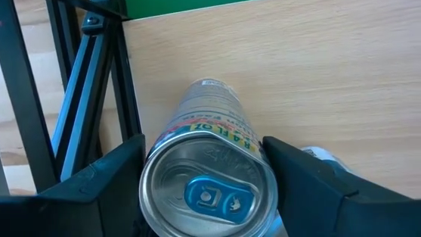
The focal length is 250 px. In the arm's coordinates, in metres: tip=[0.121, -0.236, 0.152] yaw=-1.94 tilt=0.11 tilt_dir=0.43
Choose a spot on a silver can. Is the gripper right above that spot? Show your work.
Silver can: at (208, 180)
Where the gripper would land: (203, 145)
Gap right in the picture ≈ 0.002 m
Gap up in the picture ≈ -0.002 m
Picture right, in the arm's axes = (cos(yaw), sin(yaw)) = (cos(-1.94), sin(-1.94)) = (-0.361, -0.933)
Picture up, in the arm's axes = (-sin(yaw), cos(yaw)) = (0.933, -0.361)
Move = gap right × picture right + gap up × picture up = 0.002 × (-0.361, -0.933) + (-0.002) × (0.933, -0.361) = (-0.003, -0.001) m
New position = tip + move = (0.121, -0.236) + (-0.003, -0.001) = (0.118, -0.237) m
Distance to move = √((-0.003)² + (-0.001)²) = 0.003 m
Lined up (within 0.02 m)? 0.003 < 0.02, so yes
